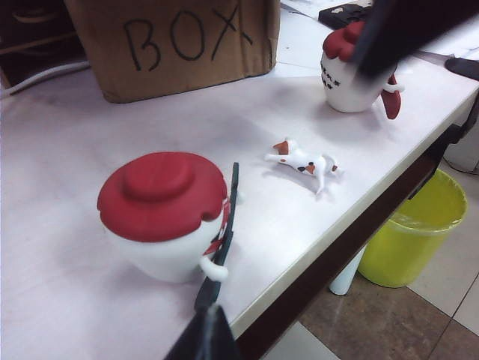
Q1. For alignment with the paper box seen at (x=148, y=48), what lateral step should the arm take (m)? Tell me briefly.
A1. Maybe 0.086 m left.

Q2. What's the depth to the paper box seen at (x=148, y=48) (m)? Answer in a sentence.
A2. The paper box seen at (x=148, y=48) sits about 0.324 m away.

